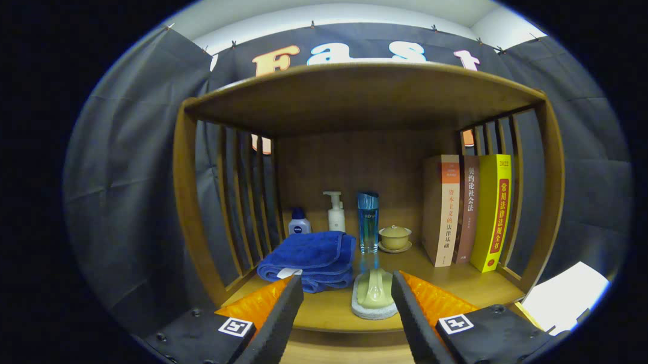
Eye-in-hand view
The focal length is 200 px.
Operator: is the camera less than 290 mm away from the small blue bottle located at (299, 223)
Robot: no
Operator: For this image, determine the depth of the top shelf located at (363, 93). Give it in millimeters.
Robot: Estimated at 293 mm.
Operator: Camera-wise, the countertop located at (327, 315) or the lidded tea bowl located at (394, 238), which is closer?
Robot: The countertop, I think.
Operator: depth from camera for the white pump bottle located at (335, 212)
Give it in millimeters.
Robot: Around 533 mm.
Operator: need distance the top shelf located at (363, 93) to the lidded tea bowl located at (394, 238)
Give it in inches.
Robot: roughly 15.2 in
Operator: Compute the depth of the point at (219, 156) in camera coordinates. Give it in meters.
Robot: Roughly 0.346 m from the viewpoint.
